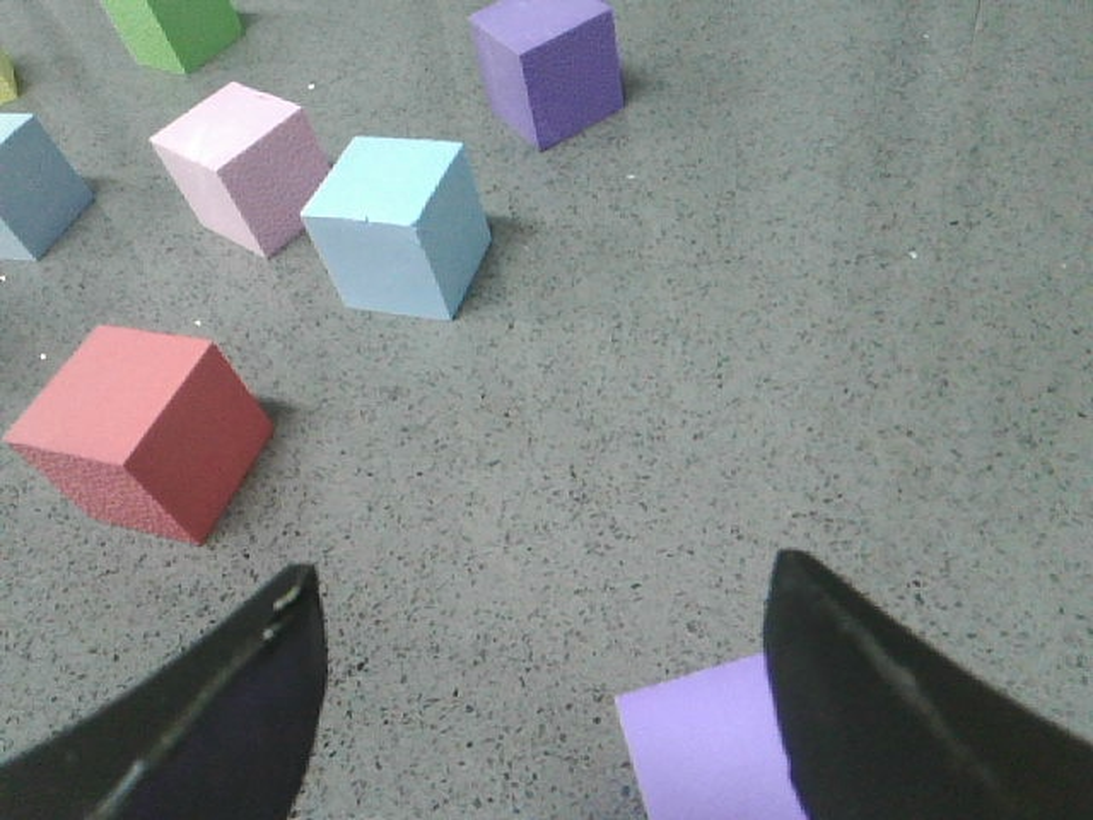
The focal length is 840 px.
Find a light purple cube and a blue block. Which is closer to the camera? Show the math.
Light purple cube: at (549, 52), depth ≈ 44.7 cm
Blue block: at (397, 226), depth ≈ 36.7 cm
Compare the depths: 36.7 < 44.7
Answer: blue block
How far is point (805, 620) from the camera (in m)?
0.100
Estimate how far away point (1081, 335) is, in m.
0.342
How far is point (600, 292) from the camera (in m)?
0.405
